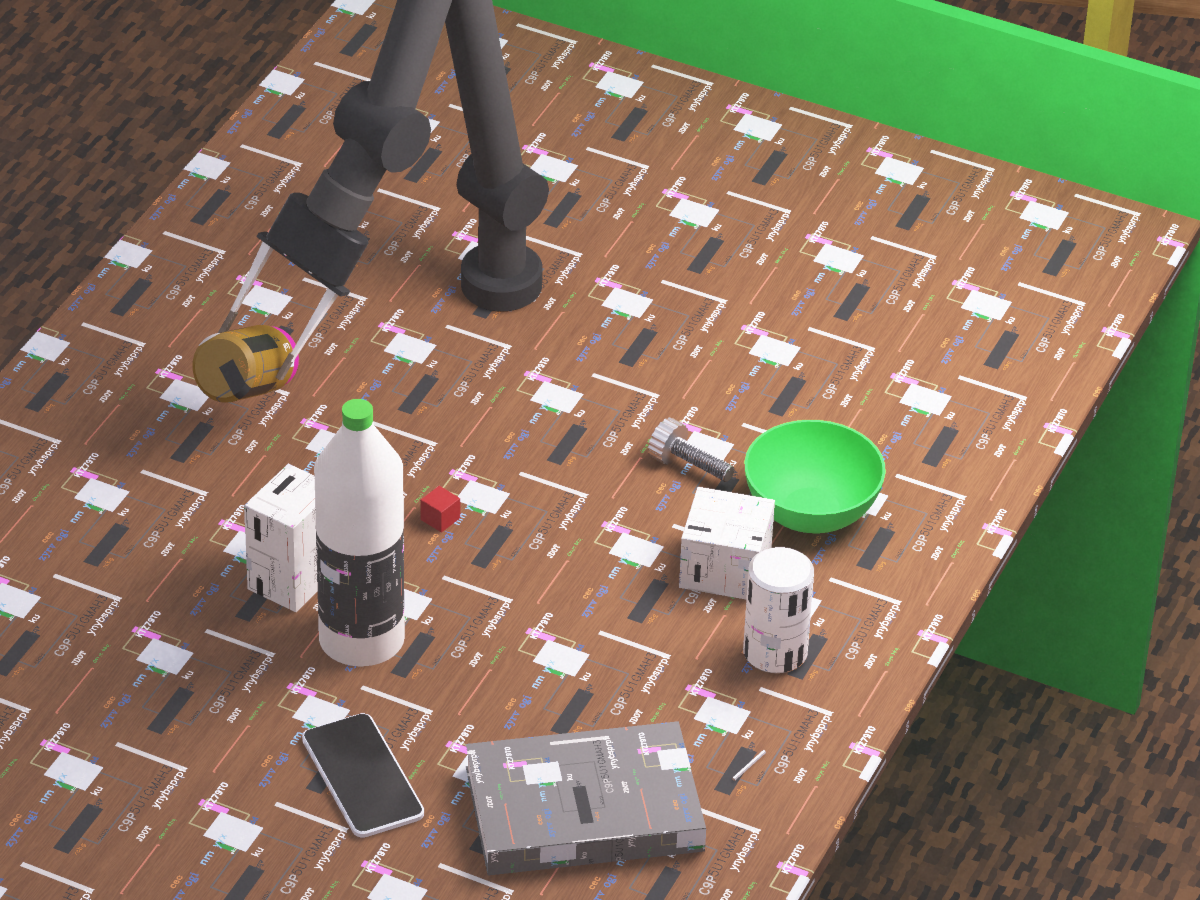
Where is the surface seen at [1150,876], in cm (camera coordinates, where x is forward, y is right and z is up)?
(521.0, 67.8, -52.5)

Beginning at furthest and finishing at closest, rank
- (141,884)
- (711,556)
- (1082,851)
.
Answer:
1. (1082,851)
2. (711,556)
3. (141,884)

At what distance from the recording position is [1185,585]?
5.598 meters

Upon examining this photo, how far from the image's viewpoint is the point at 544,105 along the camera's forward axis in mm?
5012

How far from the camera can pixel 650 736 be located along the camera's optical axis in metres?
4.198

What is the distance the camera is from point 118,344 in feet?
15.327

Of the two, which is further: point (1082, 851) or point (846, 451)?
point (1082, 851)

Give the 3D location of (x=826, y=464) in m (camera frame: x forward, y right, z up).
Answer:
(4.525, 0.242, -0.016)

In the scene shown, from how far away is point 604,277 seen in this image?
477.8cm

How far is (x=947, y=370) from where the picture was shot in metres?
4.673

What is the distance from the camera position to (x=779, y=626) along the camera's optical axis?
13.990 ft

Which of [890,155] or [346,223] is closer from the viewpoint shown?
[346,223]

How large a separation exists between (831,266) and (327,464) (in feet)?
2.831

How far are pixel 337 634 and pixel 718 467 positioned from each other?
1.564ft

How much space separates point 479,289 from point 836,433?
0.463m

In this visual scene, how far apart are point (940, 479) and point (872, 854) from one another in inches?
32.74

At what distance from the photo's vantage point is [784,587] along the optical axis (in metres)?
4.233

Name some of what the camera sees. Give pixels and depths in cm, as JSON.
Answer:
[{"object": "bolt", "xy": [677, 445], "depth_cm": 452.5}, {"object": "block", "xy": [440, 509], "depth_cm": 444.1}]
